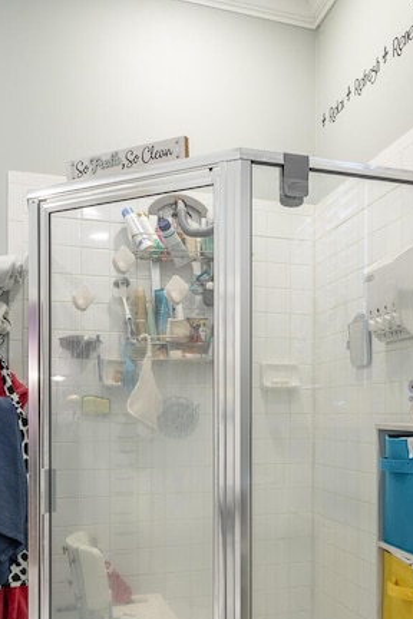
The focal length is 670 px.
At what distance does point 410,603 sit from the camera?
1.35 meters

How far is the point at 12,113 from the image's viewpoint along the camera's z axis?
2.68 m

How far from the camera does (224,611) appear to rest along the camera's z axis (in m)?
1.54

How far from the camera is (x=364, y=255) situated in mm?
1806

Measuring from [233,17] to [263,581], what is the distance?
2.30m

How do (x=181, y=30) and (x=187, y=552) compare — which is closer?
(x=187, y=552)

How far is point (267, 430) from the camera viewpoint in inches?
64.5

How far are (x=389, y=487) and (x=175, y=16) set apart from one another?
216 centimetres

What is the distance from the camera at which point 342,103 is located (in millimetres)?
2710

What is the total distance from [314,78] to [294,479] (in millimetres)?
1981

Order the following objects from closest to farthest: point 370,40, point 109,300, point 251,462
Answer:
1. point 251,462
2. point 109,300
3. point 370,40

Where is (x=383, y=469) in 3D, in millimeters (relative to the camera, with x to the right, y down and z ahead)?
(421, 380, 1517)

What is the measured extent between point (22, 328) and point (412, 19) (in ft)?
5.47

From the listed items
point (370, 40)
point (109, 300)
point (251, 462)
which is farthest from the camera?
point (370, 40)

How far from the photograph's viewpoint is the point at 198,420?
169cm

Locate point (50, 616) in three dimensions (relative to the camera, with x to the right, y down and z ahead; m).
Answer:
(-0.44, 0.88, 1.84)

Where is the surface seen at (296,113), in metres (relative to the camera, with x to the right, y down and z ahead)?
(0.39, -0.81, 3.00)

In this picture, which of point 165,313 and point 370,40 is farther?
point 370,40

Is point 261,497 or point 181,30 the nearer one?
point 261,497

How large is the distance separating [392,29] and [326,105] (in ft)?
1.95

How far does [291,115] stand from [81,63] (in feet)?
2.83

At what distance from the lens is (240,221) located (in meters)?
1.68

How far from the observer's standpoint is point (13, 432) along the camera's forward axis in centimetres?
224
